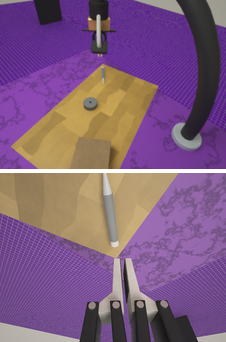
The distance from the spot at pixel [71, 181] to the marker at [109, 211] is 6.5 centimetres.
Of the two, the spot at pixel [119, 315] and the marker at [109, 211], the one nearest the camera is the spot at pixel [119, 315].
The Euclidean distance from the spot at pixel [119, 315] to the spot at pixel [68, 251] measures 130.3 centimetres.
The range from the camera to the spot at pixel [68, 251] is 126.6 centimetres.
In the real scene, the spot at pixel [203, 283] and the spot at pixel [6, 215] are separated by 238.3 centimetres, point to point.
